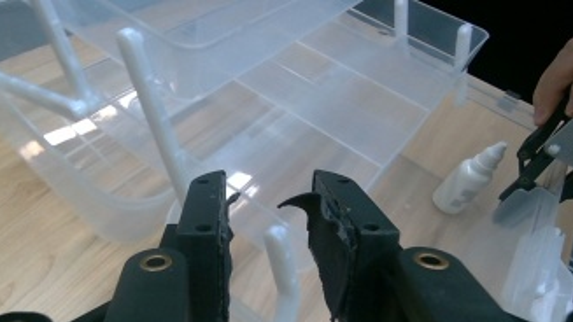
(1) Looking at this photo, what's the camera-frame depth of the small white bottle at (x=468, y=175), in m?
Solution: approx. 0.343 m
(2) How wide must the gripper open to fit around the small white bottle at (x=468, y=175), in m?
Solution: approx. 0.029 m
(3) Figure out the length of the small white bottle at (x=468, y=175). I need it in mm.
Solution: approx. 88 mm
